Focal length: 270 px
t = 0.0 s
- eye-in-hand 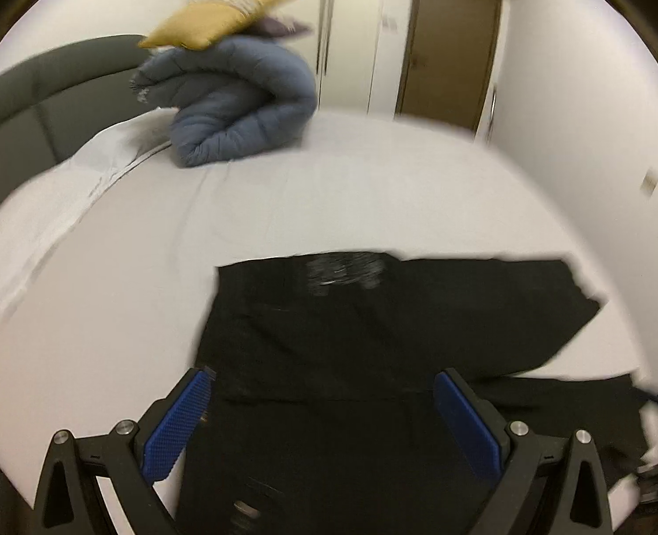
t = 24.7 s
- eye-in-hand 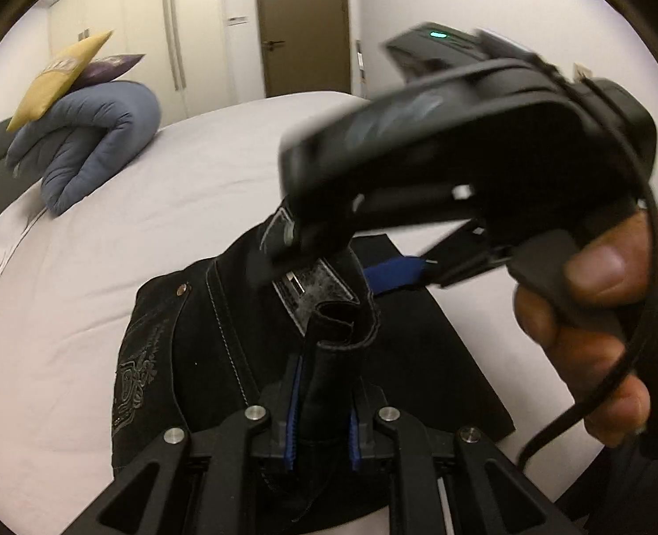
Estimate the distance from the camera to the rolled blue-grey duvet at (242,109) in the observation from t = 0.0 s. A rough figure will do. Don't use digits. Six hundred eighty-two millimetres.
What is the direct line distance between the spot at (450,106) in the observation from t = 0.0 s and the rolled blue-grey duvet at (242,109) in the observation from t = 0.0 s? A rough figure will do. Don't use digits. Two thousand six hundred one millimetres.
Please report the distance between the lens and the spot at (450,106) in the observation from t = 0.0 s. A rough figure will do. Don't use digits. Two thousand three hundred forty-three millimetres.
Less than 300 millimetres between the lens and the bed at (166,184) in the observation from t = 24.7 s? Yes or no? No.
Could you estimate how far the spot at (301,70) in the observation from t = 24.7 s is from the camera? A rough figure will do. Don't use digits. Two thousand two hundred sixty-nine millimetres.
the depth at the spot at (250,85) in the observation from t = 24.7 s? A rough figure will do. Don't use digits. Two thousand one hundred forty-six millimetres.
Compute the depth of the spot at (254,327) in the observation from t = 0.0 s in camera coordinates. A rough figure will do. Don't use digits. Three hundred twelve millimetres.
